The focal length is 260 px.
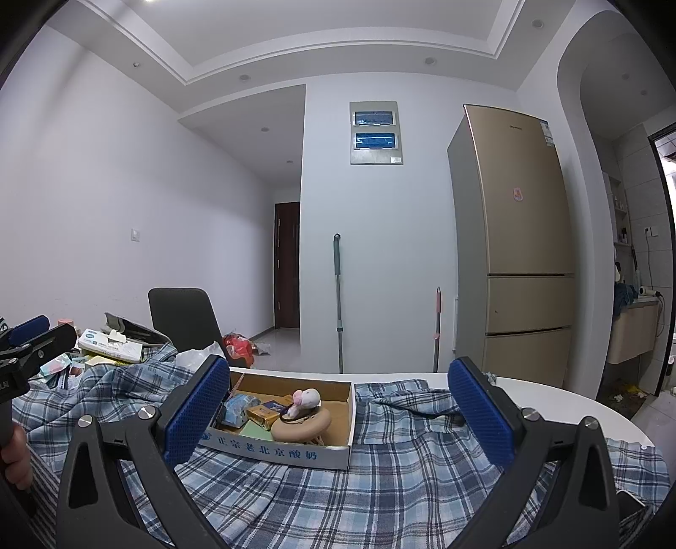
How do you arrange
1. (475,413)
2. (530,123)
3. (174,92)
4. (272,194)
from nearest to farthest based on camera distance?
(475,413), (530,123), (174,92), (272,194)

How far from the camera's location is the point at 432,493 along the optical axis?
18.2 cm

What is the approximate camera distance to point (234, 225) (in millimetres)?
3013

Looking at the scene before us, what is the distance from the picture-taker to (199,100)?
1584 millimetres

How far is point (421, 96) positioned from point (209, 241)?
7.881ft

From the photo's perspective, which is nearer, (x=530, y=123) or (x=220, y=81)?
(x=530, y=123)

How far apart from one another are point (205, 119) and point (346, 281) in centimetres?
200.1

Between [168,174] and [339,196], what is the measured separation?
61.14 inches

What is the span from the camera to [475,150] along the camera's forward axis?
90.6 cm

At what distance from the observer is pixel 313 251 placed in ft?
5.01

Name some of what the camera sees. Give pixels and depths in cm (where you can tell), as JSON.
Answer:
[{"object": "white round table", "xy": [549, 397]}, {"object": "small pink plush toy", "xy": [307, 397], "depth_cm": 30.7}]

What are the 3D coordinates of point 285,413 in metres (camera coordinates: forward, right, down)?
(0.325, -0.072, 0.184)

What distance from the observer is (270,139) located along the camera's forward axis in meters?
2.49

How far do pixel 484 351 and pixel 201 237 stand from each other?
256.6 cm

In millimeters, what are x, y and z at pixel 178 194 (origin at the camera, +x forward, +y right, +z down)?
(1931, -1436, -792)

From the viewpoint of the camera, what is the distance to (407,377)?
53.7cm

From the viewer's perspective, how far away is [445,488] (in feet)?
0.62

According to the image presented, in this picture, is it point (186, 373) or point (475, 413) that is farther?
point (186, 373)
